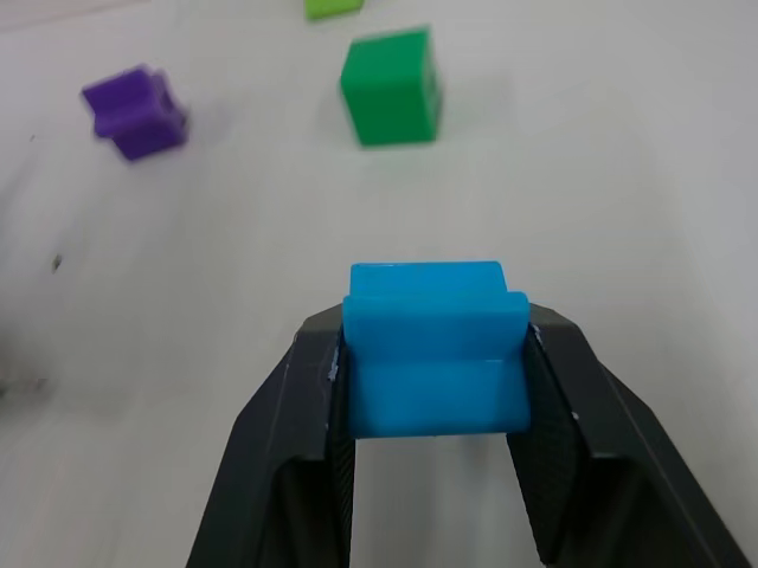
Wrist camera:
camera to the blue block @ [436, 343] distance pls
=> 7.7cm.
Determine whether the blue block @ [436, 343] is wider than 6cm.
=> No.
